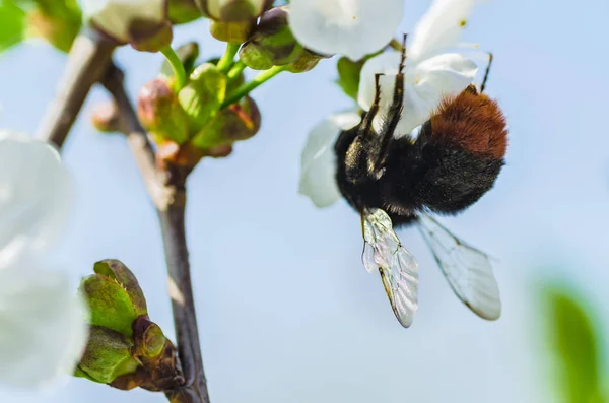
The camera is separated from the flower bud at x=124, y=334 by 164 mm.
Looking through the camera, the spot at x=369, y=148 is about 183 mm away.
The distance from the camera to the spot at x=214, y=69 is 172 mm.
The z-distance from the camera to the spot at x=407, y=115 is 180 mm.
In this image, the depth of the spot at x=92, y=54 is roughly 155 mm.
